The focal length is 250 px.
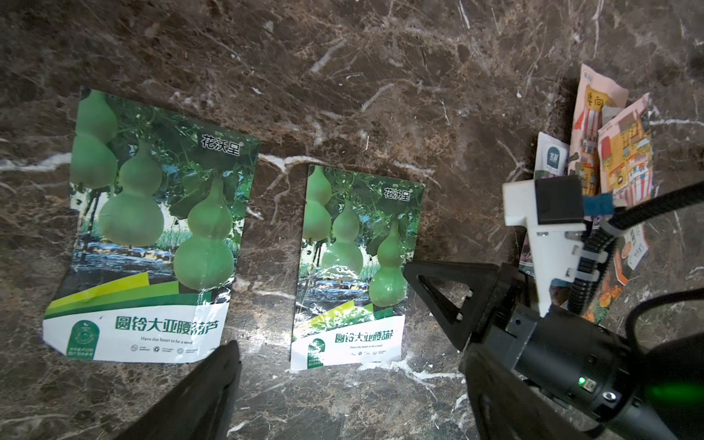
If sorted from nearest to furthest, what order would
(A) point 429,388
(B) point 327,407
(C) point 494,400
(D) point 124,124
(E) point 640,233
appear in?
(C) point 494,400 < (D) point 124,124 < (B) point 327,407 < (A) point 429,388 < (E) point 640,233

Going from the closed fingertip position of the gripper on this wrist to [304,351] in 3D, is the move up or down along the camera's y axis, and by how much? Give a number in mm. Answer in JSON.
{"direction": "down", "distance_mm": 64}

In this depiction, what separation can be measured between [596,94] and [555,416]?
408 millimetres

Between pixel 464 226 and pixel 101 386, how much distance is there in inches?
13.67

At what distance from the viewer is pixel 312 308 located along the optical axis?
0.228 meters

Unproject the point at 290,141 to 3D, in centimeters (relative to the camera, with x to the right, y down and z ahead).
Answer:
(-5.0, -6.3, 21.3)

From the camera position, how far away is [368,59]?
227 millimetres

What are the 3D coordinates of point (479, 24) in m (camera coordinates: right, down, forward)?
(0.138, -0.194, 0.260)

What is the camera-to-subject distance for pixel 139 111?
6.84 inches

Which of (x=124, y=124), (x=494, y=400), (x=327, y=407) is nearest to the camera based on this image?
(x=494, y=400)

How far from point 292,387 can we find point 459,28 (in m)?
0.373

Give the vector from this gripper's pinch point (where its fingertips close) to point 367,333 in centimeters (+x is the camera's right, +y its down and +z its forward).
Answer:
(1.9, 5.6, 15.3)

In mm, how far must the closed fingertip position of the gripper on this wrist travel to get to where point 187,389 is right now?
53

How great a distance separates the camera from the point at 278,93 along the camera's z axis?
20.7 centimetres

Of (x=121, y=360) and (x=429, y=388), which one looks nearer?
(x=121, y=360)

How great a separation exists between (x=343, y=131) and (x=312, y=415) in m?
0.256

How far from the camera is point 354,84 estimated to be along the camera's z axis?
225mm

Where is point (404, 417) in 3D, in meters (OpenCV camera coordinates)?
(0.061, 0.204, 0.271)

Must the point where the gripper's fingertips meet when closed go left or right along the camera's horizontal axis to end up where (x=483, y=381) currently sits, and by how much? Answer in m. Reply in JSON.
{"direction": "right", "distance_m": 0.045}

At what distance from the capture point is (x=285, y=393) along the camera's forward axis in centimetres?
22.9

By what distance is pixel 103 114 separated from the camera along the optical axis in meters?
0.167

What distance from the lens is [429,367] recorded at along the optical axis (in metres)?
0.275

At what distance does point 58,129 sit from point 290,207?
162 millimetres

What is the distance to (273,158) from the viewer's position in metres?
0.210

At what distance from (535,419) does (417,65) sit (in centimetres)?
26.3

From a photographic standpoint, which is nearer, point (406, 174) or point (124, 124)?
point (124, 124)

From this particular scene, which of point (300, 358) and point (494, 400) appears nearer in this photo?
point (494, 400)
